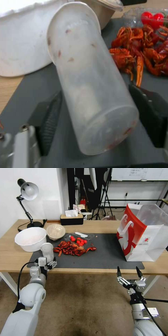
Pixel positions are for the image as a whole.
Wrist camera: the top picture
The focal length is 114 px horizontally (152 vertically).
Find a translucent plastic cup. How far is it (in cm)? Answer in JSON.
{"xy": [90, 77], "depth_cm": 10.2}
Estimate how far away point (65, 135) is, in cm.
13.4
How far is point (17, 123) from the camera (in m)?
0.153
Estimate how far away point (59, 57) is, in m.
0.141
